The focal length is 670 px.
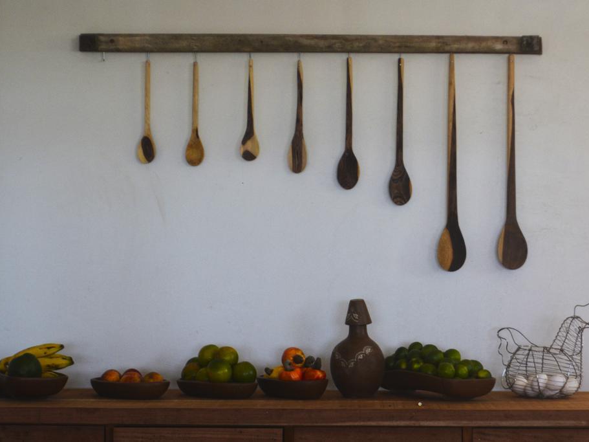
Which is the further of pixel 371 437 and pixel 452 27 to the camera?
pixel 452 27

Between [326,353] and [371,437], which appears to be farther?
[326,353]

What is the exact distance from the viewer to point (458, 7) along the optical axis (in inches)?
102

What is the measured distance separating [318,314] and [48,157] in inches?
47.2

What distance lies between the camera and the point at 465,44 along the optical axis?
255cm

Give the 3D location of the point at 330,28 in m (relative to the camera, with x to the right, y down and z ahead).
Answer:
(0.14, -0.74, 2.59)

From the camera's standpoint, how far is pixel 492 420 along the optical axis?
6.87ft

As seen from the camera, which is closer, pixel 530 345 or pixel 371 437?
pixel 371 437

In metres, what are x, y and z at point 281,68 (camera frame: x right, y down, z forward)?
(-0.05, -0.59, 2.59)

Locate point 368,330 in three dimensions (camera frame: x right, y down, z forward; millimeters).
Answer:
(280, 412, 2524)

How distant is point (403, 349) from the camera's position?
243 centimetres

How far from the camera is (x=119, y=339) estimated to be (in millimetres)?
2522

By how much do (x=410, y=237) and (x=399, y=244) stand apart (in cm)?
5

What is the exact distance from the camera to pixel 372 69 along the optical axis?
2583mm

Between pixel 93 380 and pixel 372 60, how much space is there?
156cm

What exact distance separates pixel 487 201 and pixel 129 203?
1368 millimetres

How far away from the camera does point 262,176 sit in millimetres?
2563

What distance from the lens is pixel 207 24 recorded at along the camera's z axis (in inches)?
102

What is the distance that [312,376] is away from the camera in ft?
7.39

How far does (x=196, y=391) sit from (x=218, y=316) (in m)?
0.33

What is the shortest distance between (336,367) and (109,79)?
139 centimetres
